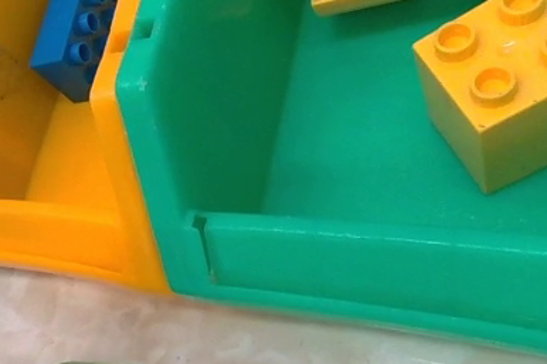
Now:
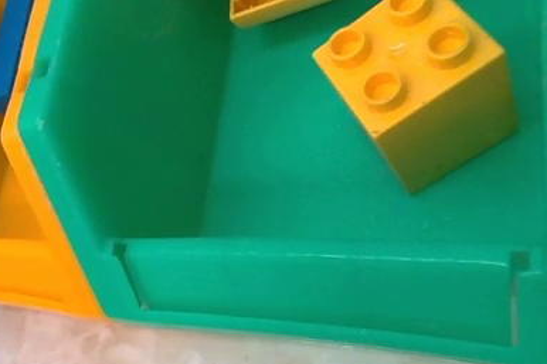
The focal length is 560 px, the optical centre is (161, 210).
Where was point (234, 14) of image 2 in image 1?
[315, 1]
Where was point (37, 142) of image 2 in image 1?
[136, 103]
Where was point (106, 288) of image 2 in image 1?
[178, 260]
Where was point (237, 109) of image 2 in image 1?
[303, 97]
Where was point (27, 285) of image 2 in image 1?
[82, 253]
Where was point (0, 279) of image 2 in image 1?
[51, 245]
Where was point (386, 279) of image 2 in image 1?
[489, 269]
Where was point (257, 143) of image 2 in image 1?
[323, 132]
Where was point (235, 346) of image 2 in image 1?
[289, 330]
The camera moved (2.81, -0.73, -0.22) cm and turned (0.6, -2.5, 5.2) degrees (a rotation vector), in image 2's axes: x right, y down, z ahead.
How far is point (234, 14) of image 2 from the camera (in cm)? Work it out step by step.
Match in image 1: (315, 1)
Lens distortion: small
With the camera's turn undone = (315, 1) rotated by (-0.6, 2.5, -5.2) degrees = (321, -9)
Parallax in x = 321 − 234 = 87 px
Pixels from centre = 321 − 161 = 160 px
Depth = (focal length × move right − pixels from centre × move ahead) / parallax = (560 × 2.81 − 160 × (-0.22)) / 87 = (1573.6 − (-35.2)) / 87 = 1608.8 / 87 = 18.5 cm
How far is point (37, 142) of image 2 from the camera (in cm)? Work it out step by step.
Match in image 1: (136, 103)
Lens distortion: small
With the camera's turn undone = (136, 103) rotated by (-0.6, 2.5, -5.2) degrees = (151, 111)
Parallax in x = 151 − 37 = 114 px
Pixels from centre = 151 − 161 = -10 px
Depth = (focal length × move right − pixels from centre × move ahead) / parallax = (560 × 2.81 − (-10) × (-0.22)) / 114 = (1573.6 − 2.2) / 114 = 1571.4 / 114 = 13.8 cm
